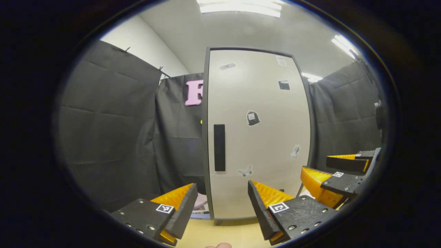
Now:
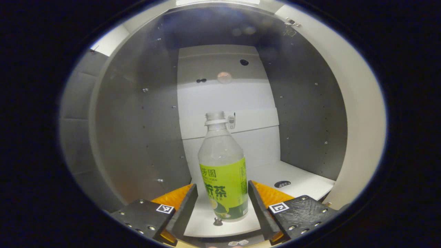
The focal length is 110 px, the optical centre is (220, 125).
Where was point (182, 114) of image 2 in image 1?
hidden
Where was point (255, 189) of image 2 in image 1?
on the gripper
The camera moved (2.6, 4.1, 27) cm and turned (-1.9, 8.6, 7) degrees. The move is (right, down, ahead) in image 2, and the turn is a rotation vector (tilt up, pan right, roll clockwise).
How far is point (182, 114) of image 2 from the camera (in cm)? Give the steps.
In image 1: hidden, so can't triangulate
Depth by eye ≈ 34.8 cm
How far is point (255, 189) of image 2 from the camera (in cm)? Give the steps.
In image 1: it moves with the camera, so can't triangulate
Depth by eye ≈ 10.6 cm
